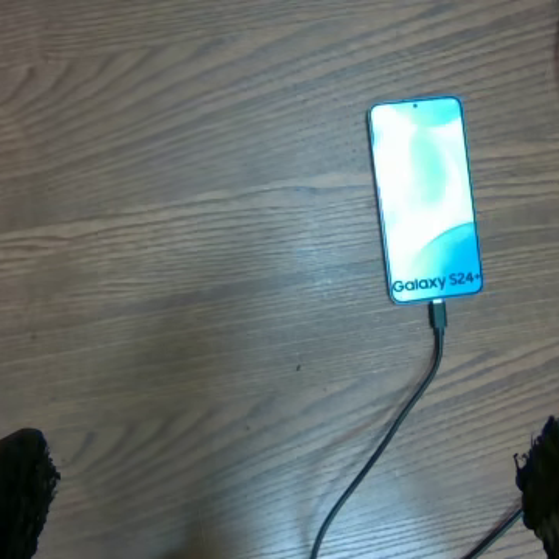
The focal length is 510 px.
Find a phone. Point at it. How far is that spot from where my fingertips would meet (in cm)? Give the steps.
Where the fingertips would meet: pixel (292, 459), depth: about 9.5 cm
Phone: pixel (415, 124), depth: about 39.6 cm
Forward = object depth - fingertip depth = 39.6 - 9.5 = 30.1 cm
Right of the fingertips: about 9.4 cm
Down from the fingertips: about -15.6 cm
Straight-line distance = sqrt(forward^2 + right^2 + down^2) = sqrt(30.1^2 + 9.4^2 + (-15.6)^2) = 35.2 cm
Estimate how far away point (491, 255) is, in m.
0.409
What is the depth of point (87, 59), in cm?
38.7
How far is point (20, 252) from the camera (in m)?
0.384
